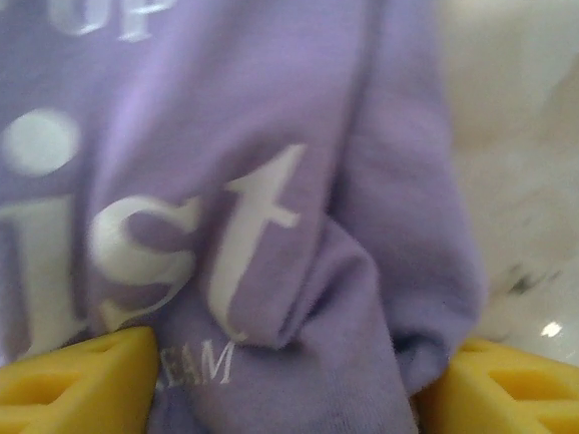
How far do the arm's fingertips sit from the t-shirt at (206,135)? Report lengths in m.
About 0.052 m.
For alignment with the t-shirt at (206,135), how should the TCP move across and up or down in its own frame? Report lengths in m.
Left 0.015 m; up 0.050 m.
